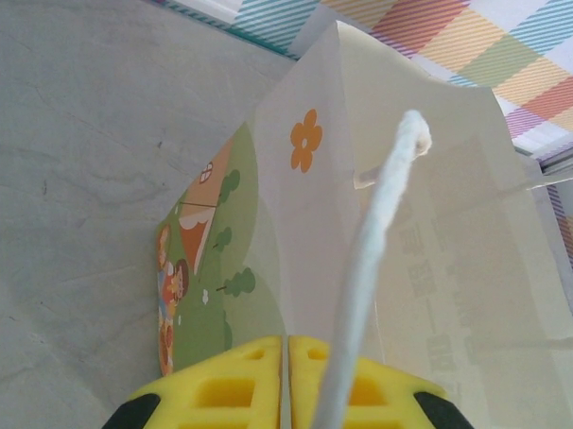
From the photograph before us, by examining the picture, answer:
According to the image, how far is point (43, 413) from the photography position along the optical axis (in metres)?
0.265

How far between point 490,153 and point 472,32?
43.3 centimetres

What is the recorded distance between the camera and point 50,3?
37.8 centimetres

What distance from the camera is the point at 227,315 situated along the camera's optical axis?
18.0cm

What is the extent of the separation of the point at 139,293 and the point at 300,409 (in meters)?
0.299

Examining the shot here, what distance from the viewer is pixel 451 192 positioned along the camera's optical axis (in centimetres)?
21.4

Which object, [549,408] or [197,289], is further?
[197,289]

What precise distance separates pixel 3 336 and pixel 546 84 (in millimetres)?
801

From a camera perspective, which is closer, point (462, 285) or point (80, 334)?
point (462, 285)

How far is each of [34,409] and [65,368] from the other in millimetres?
31

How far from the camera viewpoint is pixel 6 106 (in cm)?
32.3

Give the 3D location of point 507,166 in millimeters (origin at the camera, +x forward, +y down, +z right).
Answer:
(190, -24, 113)

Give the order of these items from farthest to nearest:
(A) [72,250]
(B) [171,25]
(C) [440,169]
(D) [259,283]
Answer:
(B) [171,25]
(A) [72,250]
(C) [440,169]
(D) [259,283]

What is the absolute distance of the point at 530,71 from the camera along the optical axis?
0.596 meters

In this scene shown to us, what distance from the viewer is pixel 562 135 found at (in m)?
0.764

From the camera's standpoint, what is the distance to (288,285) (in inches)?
5.61

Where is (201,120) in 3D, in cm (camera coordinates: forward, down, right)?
(42.0, -10.7, -9.6)

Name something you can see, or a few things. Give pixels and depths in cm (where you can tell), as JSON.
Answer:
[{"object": "bag wall", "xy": [317, 223], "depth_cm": 13.5}, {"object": "twisted handle", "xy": [373, 261]}]
